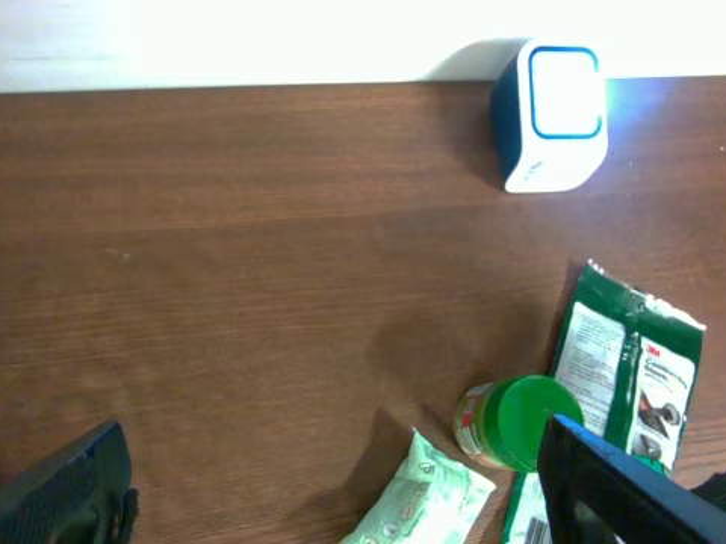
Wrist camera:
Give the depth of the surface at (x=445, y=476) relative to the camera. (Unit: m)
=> 0.379 m
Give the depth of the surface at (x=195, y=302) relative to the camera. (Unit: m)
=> 0.413 m
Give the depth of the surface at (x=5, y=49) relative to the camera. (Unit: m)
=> 0.394 m
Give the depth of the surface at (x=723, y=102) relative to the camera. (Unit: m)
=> 0.623 m
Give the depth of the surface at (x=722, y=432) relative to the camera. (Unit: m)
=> 0.474 m
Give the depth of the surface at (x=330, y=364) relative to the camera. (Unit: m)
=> 0.420 m
